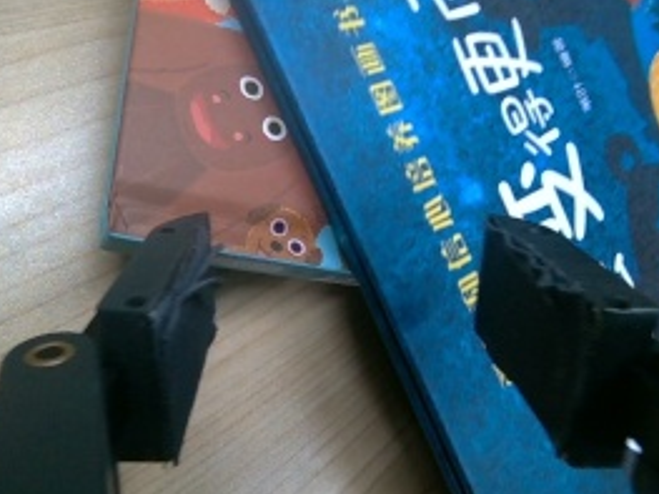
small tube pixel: No small tube visible
